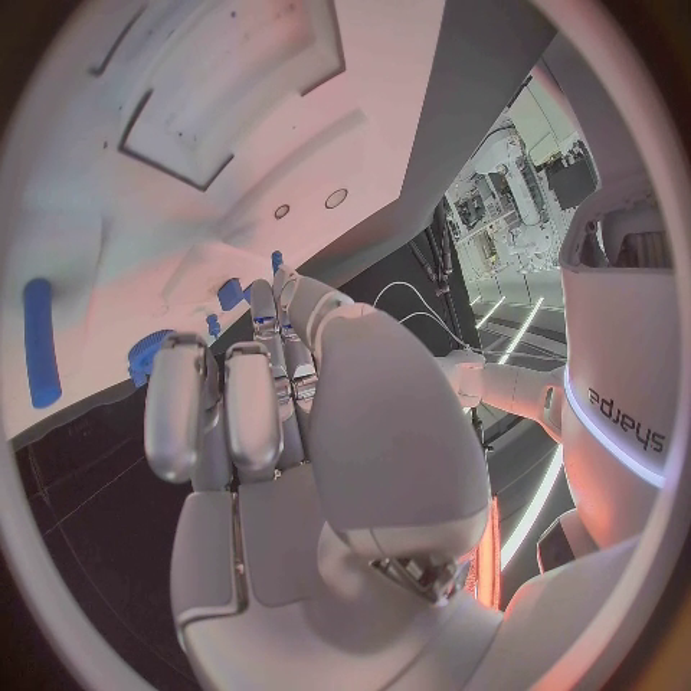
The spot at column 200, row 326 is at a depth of 8.1 inches.
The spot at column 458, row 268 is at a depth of 47.8 inches.
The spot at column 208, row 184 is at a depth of 2.2 inches.
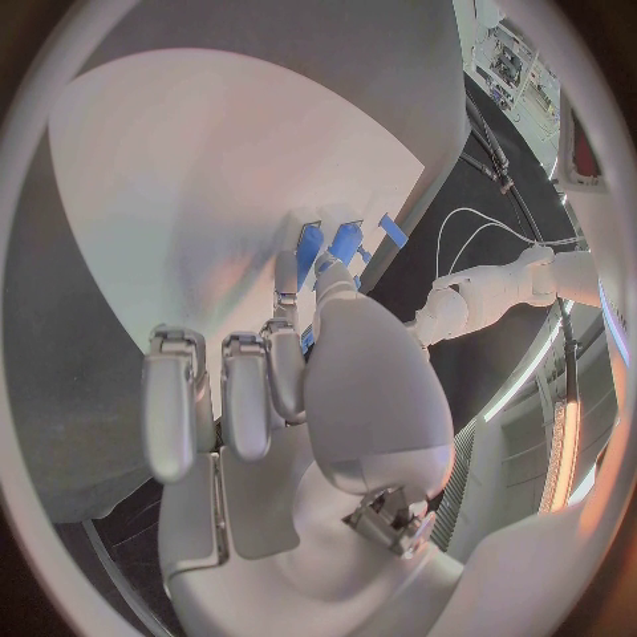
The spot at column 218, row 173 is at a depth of 2.4 inches.
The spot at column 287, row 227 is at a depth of 4.6 inches.
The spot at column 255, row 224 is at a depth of 3.7 inches.
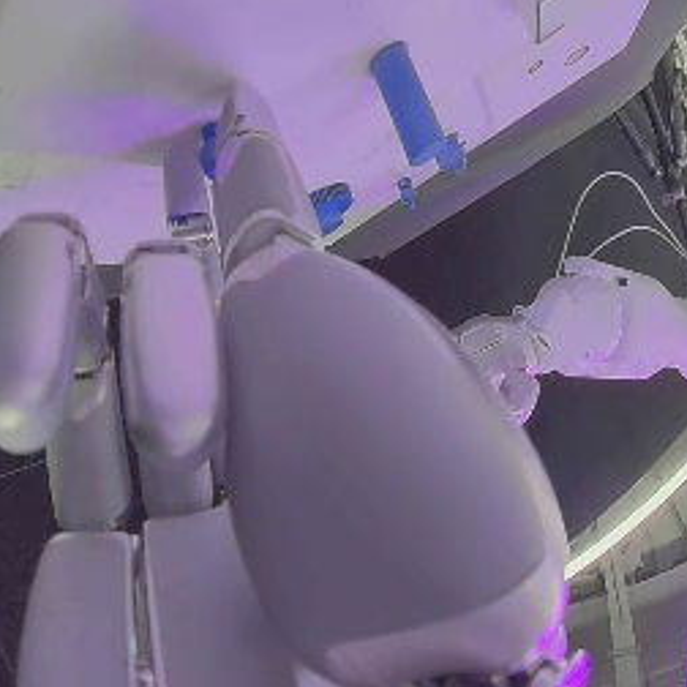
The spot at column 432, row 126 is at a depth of 4.7 inches.
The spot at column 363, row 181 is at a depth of 11.3 inches.
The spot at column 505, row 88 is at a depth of 8.8 inches.
